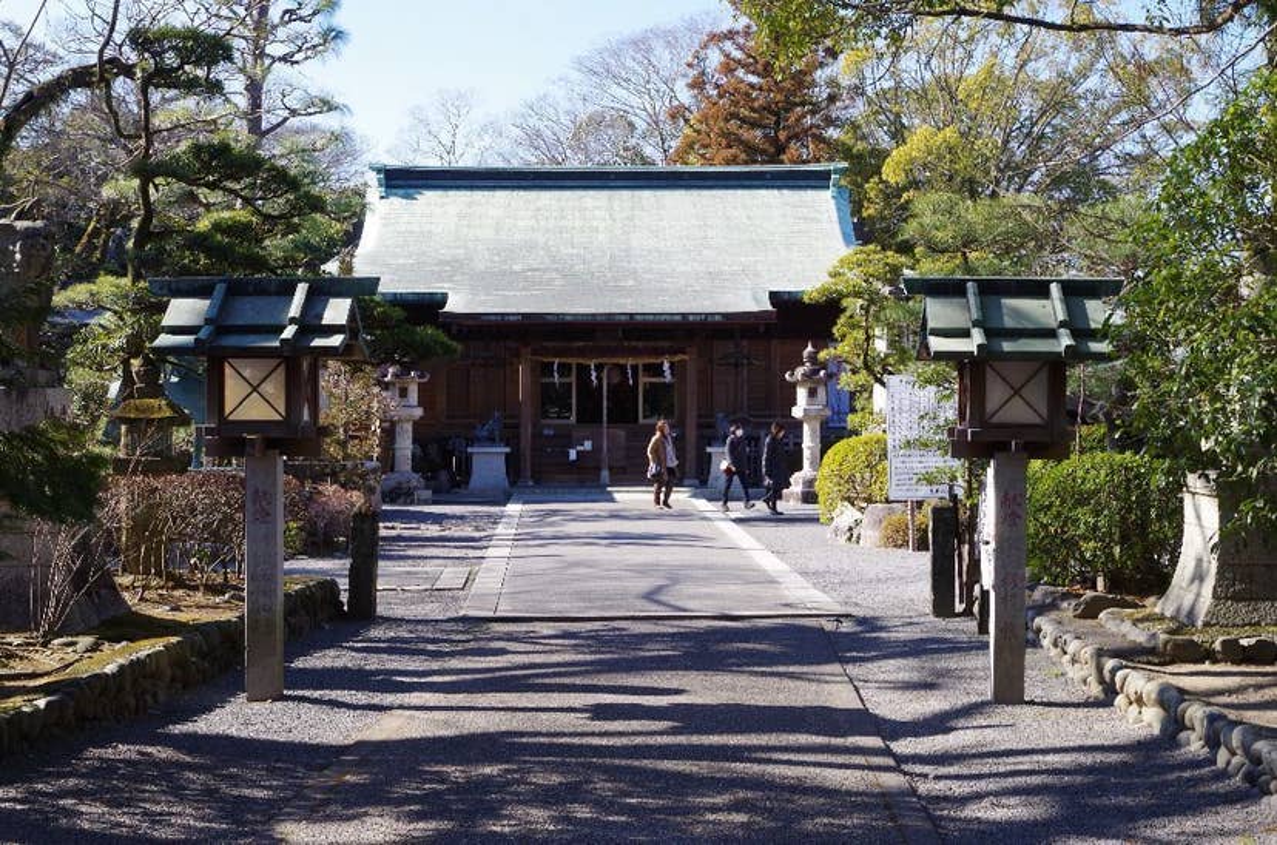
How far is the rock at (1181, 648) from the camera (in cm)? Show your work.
Edges: (1157, 647), (1210, 652)
Physical size ≈ 31.2 cm
Size in the image = √((1210 − 1157)² + (652 − 647)²) = 53 px
Focal length ≈ 1470 px
Depth = focal length × physical size ÷ size in the image = 1470 × 31.2 ÷ 53 = 865.4 cm
